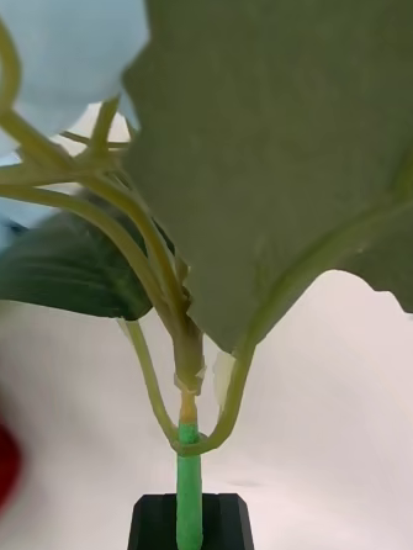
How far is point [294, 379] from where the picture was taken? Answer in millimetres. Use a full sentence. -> From the viewpoint of this photo, point [294, 379] is 186 millimeters away.
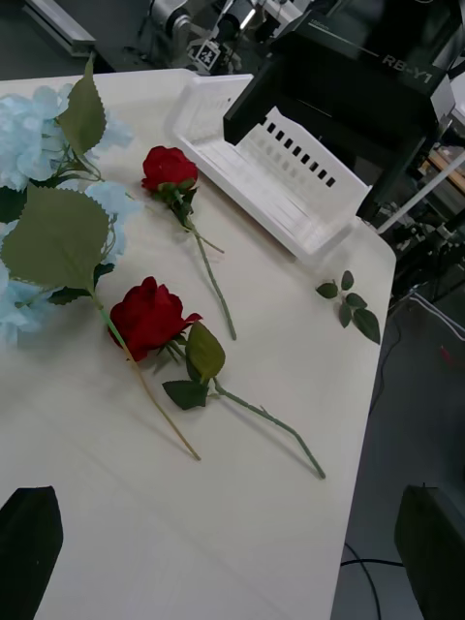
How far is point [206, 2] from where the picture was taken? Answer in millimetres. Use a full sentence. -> From the viewpoint of this photo, point [206, 2] is 1849 millimeters away.
